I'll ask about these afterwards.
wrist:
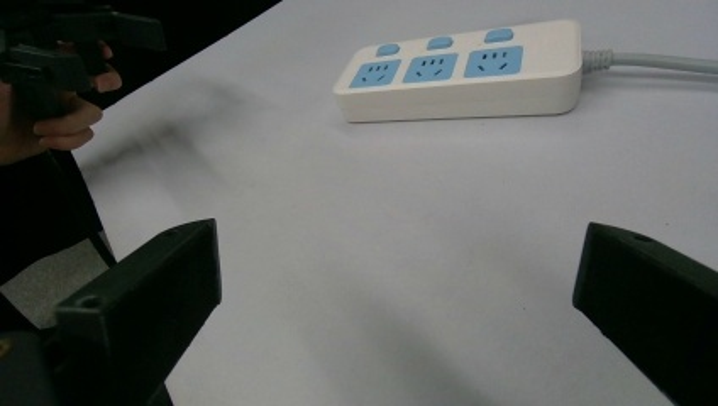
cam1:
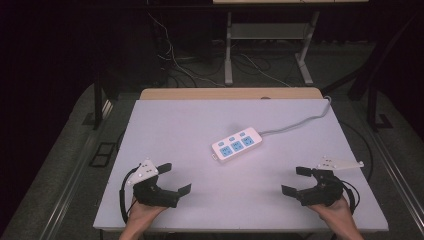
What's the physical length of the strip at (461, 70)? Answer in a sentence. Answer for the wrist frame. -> The length of the strip at (461, 70) is about 6.3 in.
